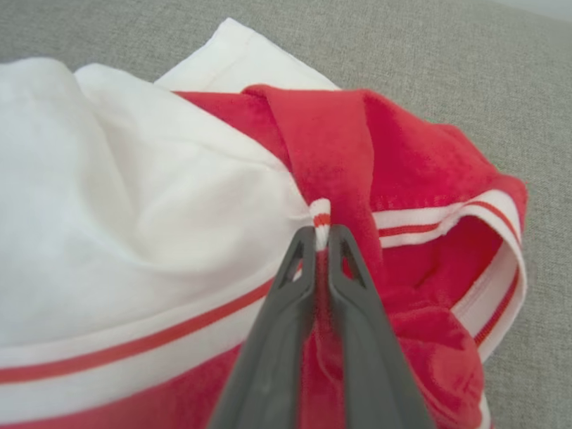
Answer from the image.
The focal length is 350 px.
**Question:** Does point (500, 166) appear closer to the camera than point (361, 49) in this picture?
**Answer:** yes

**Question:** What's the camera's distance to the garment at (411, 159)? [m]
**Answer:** 0.134m

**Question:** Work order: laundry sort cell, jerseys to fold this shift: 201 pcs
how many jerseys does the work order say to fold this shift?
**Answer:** The work order says 201 pcs.

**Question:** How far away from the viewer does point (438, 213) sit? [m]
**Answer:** 0.131m

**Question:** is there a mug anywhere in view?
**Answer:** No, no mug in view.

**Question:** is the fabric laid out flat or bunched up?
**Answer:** It's bunched up and loosely crumpled.

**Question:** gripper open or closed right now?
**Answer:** The gripper is closed, with its fingertips together.

